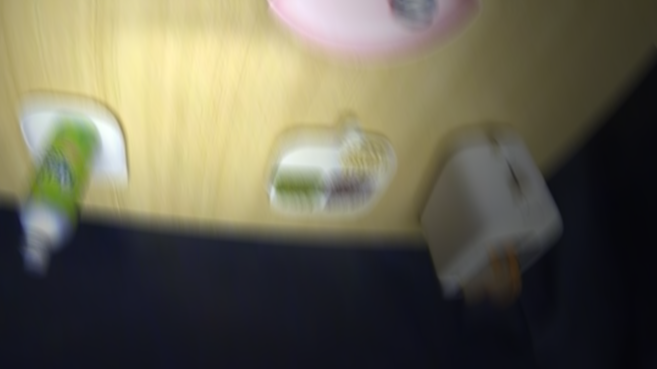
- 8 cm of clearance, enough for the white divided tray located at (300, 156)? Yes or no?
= No
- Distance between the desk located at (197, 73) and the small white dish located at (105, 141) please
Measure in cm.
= 16.6
